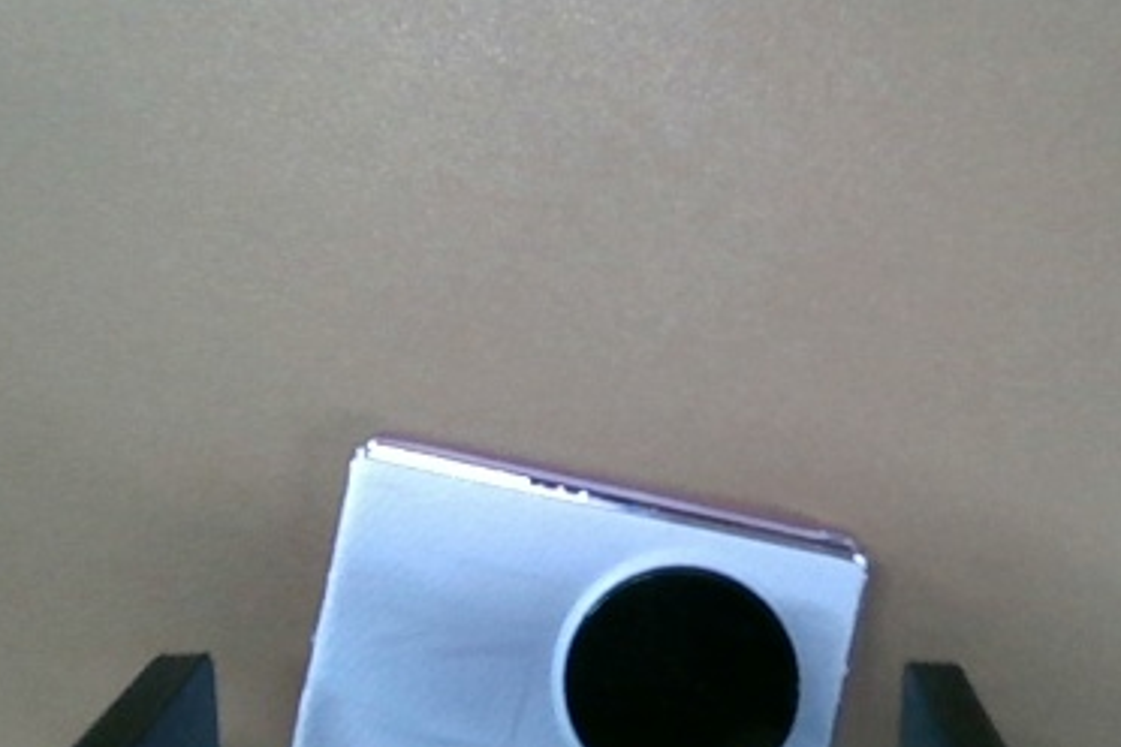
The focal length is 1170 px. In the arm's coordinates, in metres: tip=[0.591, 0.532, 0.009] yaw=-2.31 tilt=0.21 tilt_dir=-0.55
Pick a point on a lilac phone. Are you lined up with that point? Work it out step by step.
Lilac phone: at (549, 718)
Going straight down, the gripper lands at: (569, 691)
Gap right in the image ≈ -0.002 m
Gap up in the image ≈ -0.002 m
Image right, in the arm's axes = (cos(yaw), sin(yaw)) = (cos(-2.31), sin(-2.31)) = (-0.674, -0.739)
Image up, in the arm's axes = (-sin(yaw), cos(yaw)) = (0.739, -0.674)
Move = gap right * image right + gap up * image up = -0.002 * (-0.674, -0.739) + (-0.002) * (0.739, -0.674) = (0.000, 0.003) m
New position = tip + move = (0.591, 0.532) + (0.000, 0.003) = (0.591, 0.535) m
Distance to move = sqrt(0.000^2 + 0.003^2) = 0.003 m
Lined up (within 0.02 m)? 0.003 < 0.02, so yes
